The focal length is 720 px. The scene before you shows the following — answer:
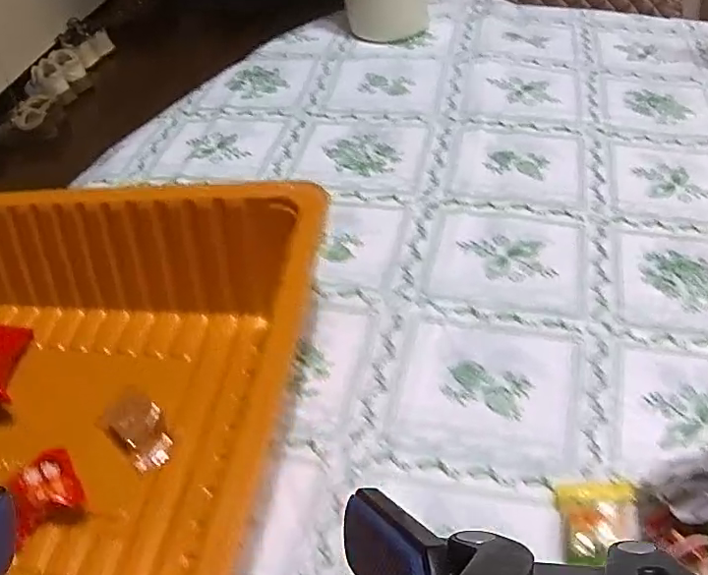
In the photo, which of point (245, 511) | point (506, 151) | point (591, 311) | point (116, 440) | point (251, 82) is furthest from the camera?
point (251, 82)

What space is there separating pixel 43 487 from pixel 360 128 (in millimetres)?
315

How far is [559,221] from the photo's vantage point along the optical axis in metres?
0.404

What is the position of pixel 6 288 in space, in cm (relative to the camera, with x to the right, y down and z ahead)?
(-19.8, -0.1, 38.9)

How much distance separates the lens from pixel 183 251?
1.172 ft

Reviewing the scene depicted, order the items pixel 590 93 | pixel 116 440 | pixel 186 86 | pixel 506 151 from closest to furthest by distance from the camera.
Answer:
pixel 116 440 < pixel 506 151 < pixel 590 93 < pixel 186 86

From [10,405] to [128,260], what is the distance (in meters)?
0.097

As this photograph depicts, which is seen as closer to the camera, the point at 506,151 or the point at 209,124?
the point at 506,151

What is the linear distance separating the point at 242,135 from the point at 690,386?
336 millimetres

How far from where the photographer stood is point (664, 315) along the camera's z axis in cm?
34.7

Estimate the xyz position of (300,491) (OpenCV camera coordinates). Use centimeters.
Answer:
(-2.1, 8.5, 29.7)

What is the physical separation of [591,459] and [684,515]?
0.056 m

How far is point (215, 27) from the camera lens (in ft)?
8.131

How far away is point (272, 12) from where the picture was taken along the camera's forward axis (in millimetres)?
2507

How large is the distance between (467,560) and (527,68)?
0.489 metres

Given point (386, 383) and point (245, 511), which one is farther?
point (386, 383)

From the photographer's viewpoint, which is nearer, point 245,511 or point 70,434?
point 245,511

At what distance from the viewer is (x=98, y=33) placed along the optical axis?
2399 millimetres

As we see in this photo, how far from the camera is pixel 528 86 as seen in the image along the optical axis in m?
0.509

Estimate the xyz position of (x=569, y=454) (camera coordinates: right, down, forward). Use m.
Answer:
(0.094, 0.068, 0.297)

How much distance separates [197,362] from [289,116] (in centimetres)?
22.6

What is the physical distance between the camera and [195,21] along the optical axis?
2.563m

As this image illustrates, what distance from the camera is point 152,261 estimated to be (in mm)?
363
